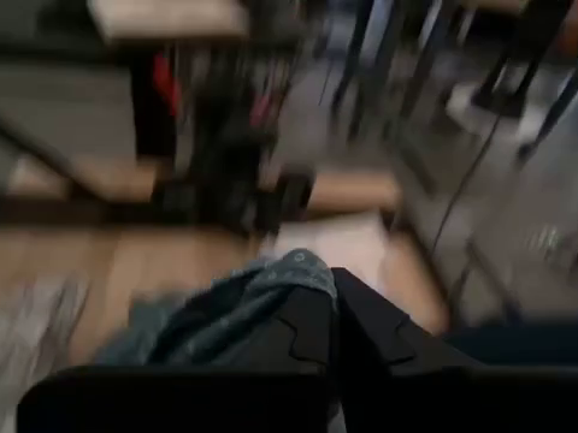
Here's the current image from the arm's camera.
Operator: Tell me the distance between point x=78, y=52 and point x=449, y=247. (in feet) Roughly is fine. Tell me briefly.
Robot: The distance of point x=78, y=52 from point x=449, y=247 is about 6ft.
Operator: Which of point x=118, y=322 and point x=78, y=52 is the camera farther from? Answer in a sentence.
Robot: From the camera's viewpoint, the farther of point x=118, y=322 and point x=78, y=52 is point x=78, y=52.
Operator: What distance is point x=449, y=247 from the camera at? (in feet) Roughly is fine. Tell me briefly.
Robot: The z-distance from the camera to point x=449, y=247 is 6ft.
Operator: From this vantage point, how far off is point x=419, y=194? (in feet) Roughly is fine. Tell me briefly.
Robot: The distance between the lens and point x=419, y=194 is 7ft.
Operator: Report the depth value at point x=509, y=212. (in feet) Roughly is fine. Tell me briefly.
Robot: The picture puts point x=509, y=212 at a depth of 7ft.
